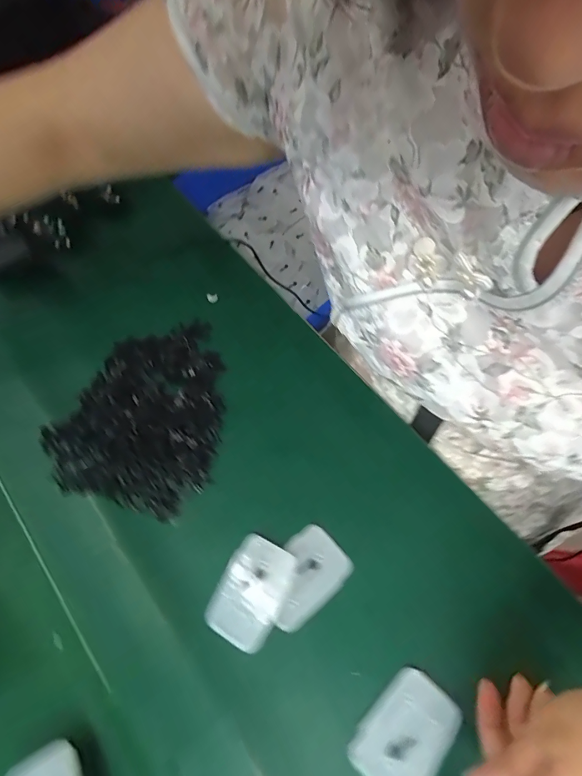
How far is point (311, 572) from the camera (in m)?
0.296
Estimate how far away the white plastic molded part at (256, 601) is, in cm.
29.5
